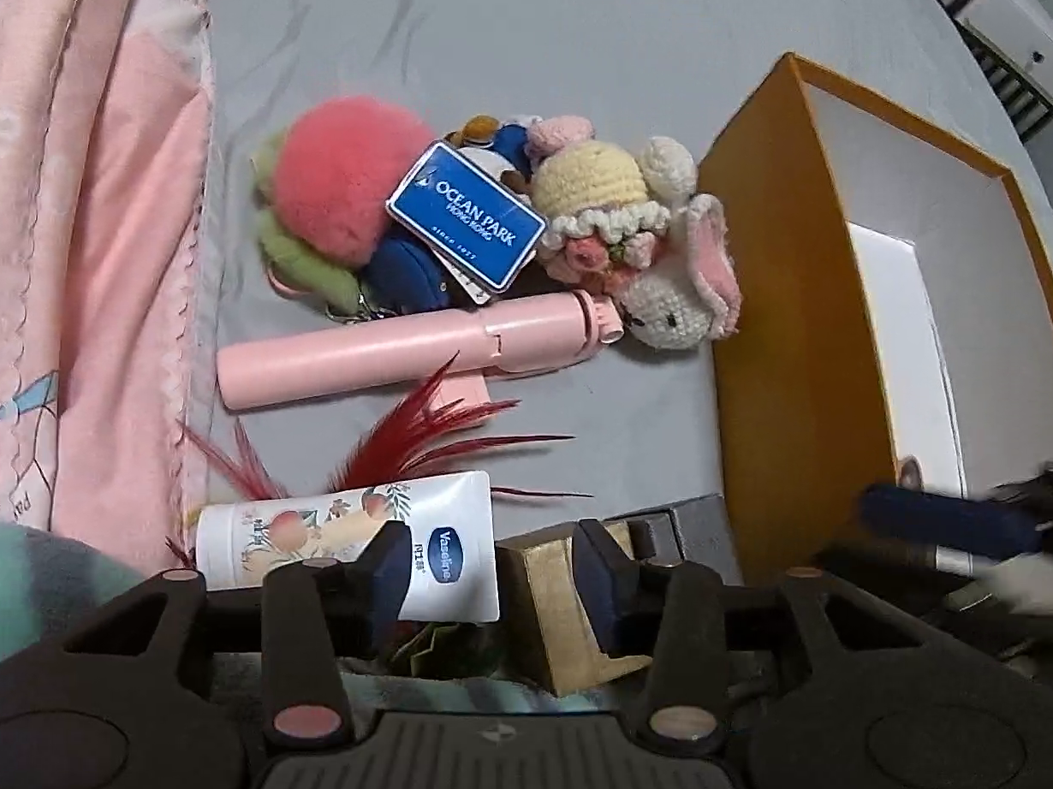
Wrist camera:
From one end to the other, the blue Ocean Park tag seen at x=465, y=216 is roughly 0.06 m.
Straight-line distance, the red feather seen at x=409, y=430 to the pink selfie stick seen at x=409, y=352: 0.03 m.
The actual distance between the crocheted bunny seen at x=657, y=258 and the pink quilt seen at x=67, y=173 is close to 0.25 m.
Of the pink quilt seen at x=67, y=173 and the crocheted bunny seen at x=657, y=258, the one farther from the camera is the crocheted bunny.
